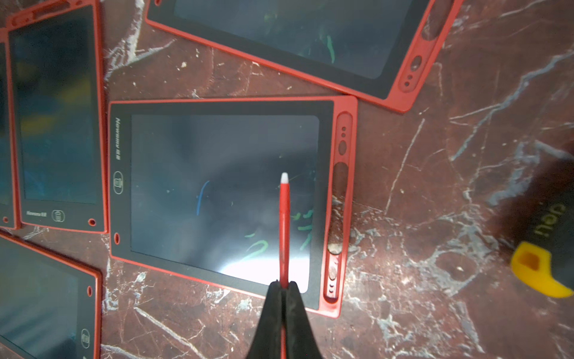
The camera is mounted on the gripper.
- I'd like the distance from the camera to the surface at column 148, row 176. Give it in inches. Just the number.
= 7.3
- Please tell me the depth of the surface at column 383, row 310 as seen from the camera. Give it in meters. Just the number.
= 0.138
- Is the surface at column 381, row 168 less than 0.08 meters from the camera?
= No.
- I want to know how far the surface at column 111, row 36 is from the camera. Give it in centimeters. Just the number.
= 19.2
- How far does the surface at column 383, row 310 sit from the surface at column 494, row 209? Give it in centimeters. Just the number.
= 8.9
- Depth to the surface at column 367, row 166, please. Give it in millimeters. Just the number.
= 136
